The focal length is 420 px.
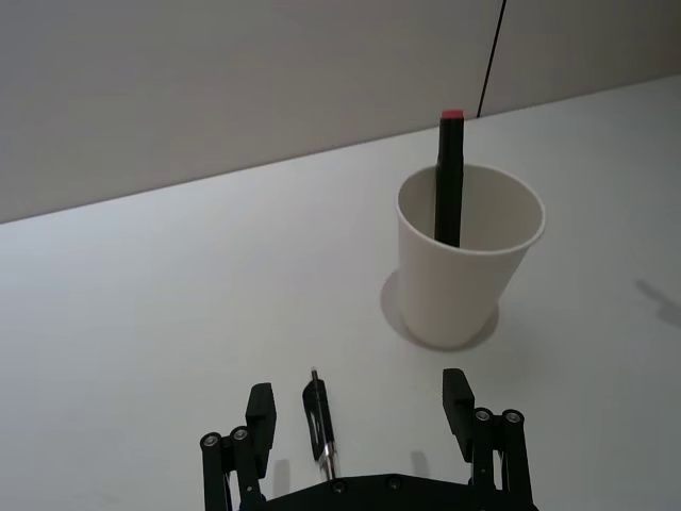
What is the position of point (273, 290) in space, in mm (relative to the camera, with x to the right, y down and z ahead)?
(-60, 36, 369)

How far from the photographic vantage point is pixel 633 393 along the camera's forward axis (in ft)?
0.979

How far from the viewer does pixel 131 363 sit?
32.2cm

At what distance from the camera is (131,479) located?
0.874 ft

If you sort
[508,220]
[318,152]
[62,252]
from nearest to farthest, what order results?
1. [508,220]
2. [62,252]
3. [318,152]

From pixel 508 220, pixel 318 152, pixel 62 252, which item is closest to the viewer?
pixel 508 220

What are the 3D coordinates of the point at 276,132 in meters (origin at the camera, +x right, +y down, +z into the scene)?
(-0.073, -0.128, 0.462)

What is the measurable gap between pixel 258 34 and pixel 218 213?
6.92 inches

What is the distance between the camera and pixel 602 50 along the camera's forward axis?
572mm

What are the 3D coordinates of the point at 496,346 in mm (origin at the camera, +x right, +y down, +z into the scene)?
(121, 76, 327)

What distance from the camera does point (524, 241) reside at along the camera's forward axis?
0.861 ft

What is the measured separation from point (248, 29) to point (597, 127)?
458 mm

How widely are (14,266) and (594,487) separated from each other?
483 millimetres

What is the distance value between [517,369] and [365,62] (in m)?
0.340

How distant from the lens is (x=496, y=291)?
0.900 ft

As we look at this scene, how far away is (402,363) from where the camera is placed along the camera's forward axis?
323 mm

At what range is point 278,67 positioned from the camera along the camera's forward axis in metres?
0.419

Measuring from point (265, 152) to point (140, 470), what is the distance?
1.068 feet

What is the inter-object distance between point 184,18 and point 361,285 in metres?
0.280

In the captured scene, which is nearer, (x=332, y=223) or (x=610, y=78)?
(x=332, y=223)

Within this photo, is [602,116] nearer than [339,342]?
No

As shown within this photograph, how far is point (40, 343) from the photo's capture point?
1.087ft

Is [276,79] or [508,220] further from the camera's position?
[276,79]
